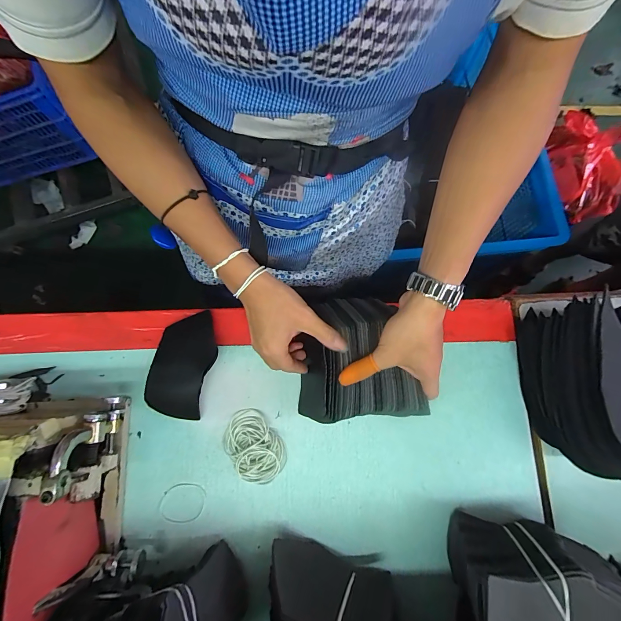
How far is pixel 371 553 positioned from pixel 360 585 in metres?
0.043

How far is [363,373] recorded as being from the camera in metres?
0.342

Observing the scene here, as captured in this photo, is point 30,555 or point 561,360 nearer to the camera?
point 30,555

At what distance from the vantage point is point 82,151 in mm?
1227

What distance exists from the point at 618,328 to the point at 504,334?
0.116m

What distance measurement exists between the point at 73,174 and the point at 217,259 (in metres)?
1.352

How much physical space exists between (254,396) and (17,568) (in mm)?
263

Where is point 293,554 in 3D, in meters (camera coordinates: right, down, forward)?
(-0.020, 0.285, 0.361)

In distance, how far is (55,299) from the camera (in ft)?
4.388

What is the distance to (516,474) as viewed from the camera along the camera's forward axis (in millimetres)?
398

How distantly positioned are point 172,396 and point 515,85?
1.599ft

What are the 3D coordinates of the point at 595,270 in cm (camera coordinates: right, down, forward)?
(105.9, -14.8, 115.2)

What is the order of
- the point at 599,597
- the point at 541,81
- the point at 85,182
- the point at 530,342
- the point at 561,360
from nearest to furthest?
the point at 541,81 < the point at 599,597 < the point at 561,360 < the point at 530,342 < the point at 85,182

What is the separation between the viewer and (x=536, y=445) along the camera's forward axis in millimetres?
415

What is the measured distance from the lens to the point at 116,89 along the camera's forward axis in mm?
259

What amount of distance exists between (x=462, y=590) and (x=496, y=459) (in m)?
0.156

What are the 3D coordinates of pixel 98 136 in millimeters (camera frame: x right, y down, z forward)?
(-180, -148, 263)

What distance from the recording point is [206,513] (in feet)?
1.304

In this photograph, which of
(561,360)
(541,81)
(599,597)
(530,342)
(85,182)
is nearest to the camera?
(541,81)

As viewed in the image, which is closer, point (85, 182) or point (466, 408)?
point (466, 408)

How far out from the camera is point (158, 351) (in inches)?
16.88

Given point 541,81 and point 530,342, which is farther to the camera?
point 530,342

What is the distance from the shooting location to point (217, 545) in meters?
0.377
